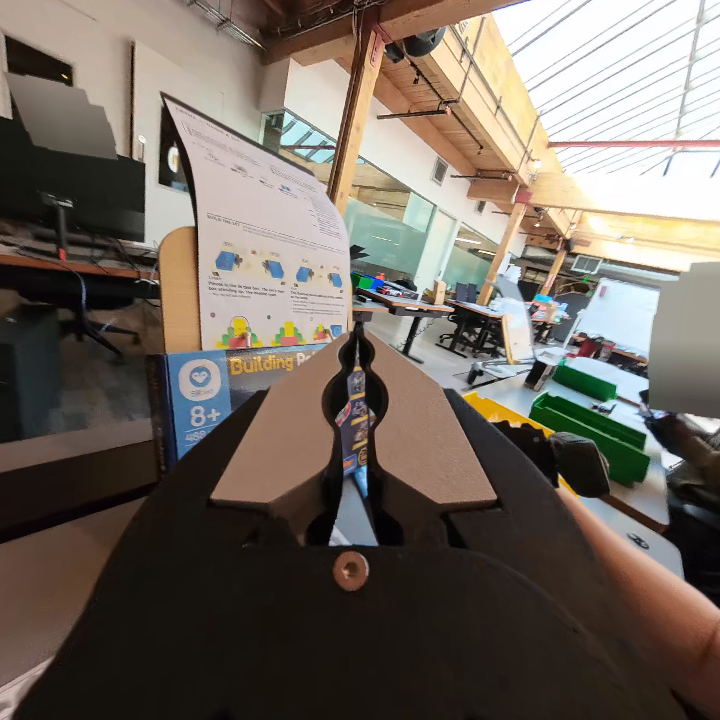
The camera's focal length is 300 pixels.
depth to the printed sheet at pixel (265,233)	0.45 m.
depth order pixel (400,119) vs pixel (134,233) - farther	Pixel (400,119).
farthest of pixel (468,71) and pixel (358,303)	Pixel (468,71).
pixel (84,278) vs pixel (600,315) nearer	Pixel (84,278).
sensor-to-pixel (708,519) distance	0.79 m.
